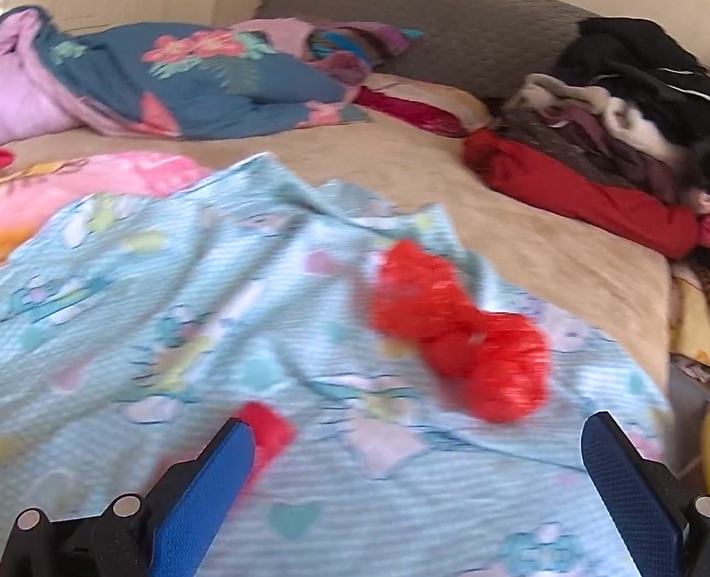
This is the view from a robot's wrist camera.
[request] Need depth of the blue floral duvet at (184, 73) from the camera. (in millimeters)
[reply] 655 millimeters
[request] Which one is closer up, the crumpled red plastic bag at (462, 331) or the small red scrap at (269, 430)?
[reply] The small red scrap
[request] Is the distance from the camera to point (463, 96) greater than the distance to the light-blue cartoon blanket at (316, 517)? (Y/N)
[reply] Y
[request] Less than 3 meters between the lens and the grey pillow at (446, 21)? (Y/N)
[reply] Y
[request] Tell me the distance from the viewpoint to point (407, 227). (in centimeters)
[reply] 41.4 centimeters
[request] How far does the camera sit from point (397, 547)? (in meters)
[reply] 0.168 meters
